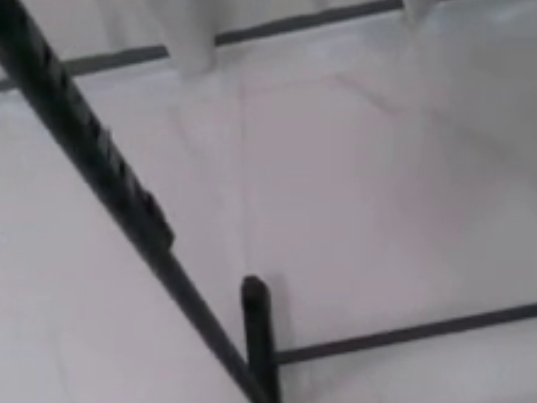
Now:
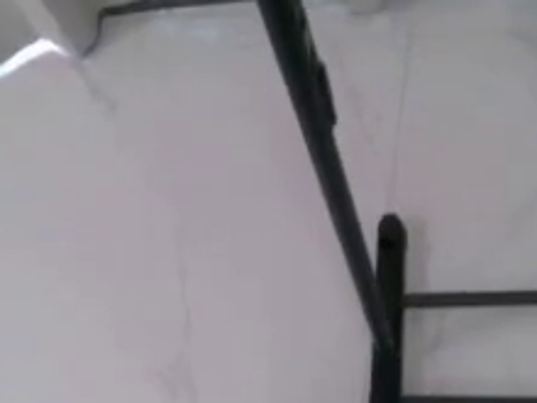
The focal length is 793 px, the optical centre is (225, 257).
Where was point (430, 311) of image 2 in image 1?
[302, 365]
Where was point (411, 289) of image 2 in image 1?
[280, 347]
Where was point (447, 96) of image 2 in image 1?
[286, 149]
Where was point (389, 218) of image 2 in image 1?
[250, 280]
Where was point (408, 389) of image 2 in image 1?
out of view
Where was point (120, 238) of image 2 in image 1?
out of view
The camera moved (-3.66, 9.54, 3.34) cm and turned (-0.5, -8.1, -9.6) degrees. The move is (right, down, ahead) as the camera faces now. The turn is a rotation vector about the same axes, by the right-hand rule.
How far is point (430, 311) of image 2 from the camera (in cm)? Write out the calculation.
Same point in image 1: (302, 365)
Lens distortion: small
With the camera's turn undone = (302, 365) rotated by (0.5, 8.1, 9.6) degrees = (398, 381)
Parallax in y = 381 − 311 = 70 px
Pixels from centre = 381 − 257 = 124 px
Depth = (focal length × move down − pixels from centre × move ahead) ÷ parallax = (793 × 9.54 − 124 × 3.34) ÷ 70 = (7565.22 − 414.16) ÷ 70 = 7151.06 ÷ 70 = 102.2 cm
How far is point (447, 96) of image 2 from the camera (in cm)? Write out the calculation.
Same point in image 1: (286, 149)
Lens distortion: small
With the camera's turn undone = (286, 149) rotated by (0.5, 8.1, 9.6) degrees = (419, 161)
Parallax in y = 161 − 96 = 65 px
Pixels from centre = 161 − 257 = -96 px
Depth = (focal length × move down − pixels from centre × move ahead) ÷ parallax = (793 × 9.54 − (-96) × 3.34) ÷ 65 = (7565.22 − (-320.64)) ÷ 65 = 7885.86 ÷ 65 = 121.3 cm
